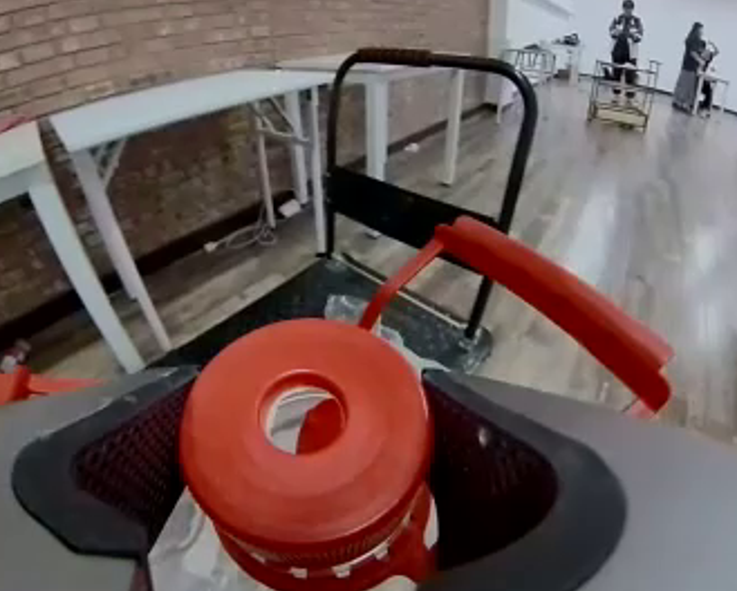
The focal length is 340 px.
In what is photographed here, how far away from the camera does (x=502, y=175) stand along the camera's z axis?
6.772ft

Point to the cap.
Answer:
(308,435)

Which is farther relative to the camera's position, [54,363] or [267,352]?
[54,363]

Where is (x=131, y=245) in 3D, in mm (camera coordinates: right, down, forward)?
(-955, -165, 1146)

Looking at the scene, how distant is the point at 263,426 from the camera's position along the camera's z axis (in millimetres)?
77

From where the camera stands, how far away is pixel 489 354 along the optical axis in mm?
892

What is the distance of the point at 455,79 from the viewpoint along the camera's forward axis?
4.943 ft

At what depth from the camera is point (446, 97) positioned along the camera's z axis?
2592mm

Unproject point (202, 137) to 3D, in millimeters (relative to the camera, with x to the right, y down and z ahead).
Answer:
(-673, -630, 1155)

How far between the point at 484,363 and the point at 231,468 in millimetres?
1069

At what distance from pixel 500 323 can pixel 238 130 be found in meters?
1.305

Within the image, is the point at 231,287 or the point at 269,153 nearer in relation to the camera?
the point at 231,287

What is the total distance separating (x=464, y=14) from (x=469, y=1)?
15.9cm

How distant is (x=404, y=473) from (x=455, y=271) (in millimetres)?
1347

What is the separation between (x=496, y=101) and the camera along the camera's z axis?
10.480ft

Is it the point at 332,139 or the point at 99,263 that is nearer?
the point at 332,139

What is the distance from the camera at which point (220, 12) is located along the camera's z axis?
3.018 ft

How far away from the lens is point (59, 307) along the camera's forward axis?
101.1 cm

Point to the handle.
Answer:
(561, 296)
